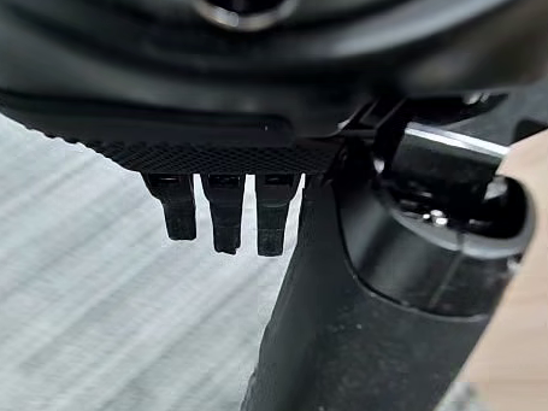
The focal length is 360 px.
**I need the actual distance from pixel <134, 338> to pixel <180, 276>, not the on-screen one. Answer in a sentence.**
I'd say 114 mm.

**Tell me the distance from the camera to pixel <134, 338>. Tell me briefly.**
About 521 mm from the camera.

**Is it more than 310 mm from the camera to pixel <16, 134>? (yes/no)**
Yes

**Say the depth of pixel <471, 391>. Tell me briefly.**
Maybe 567 mm.

